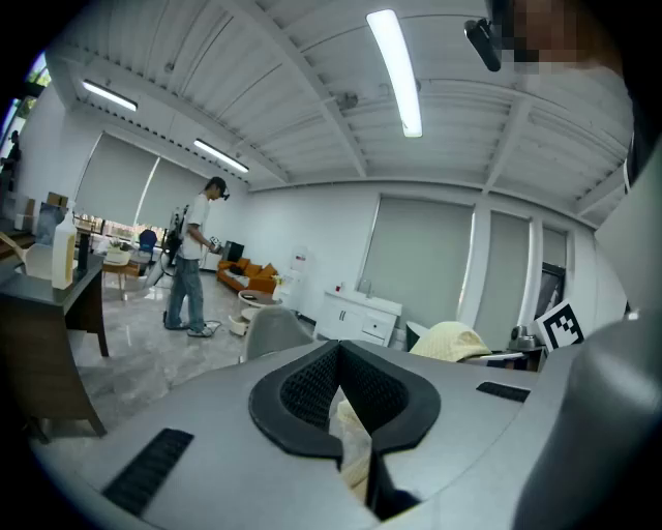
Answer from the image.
From the camera, how far is the chair at (271, 330)? A rough figure will do. I'd estimate 79 cm.
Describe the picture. A fisheye view from a gripper shows a bright white room with a person standing on the left, a sofa, a white cabinet, tables and large window blinds.
How far back from the lens is the surface at (261, 341)? A rough figure will do. It's 71 cm away.
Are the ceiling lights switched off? No, they're on.
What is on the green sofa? The sofa is orange, not green.
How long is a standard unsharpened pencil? A standard unsharpened pencil is about 19 centimetres long.
hey which is further back, the surface at (272, 264) or the surface at (459, 203) The surface at (272, 264) lies farther out.
Let me know the depth of the surface at (442, 254). A rough figure will do. Roughly 204 cm.
